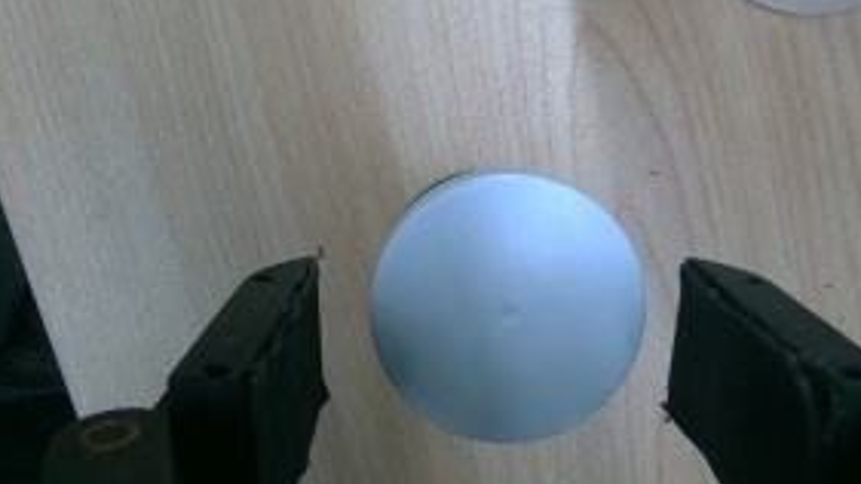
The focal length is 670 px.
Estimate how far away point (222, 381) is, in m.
0.07
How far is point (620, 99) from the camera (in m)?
0.14
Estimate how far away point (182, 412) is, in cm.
6.9
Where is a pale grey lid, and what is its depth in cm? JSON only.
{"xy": [510, 274], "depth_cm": 9.4}
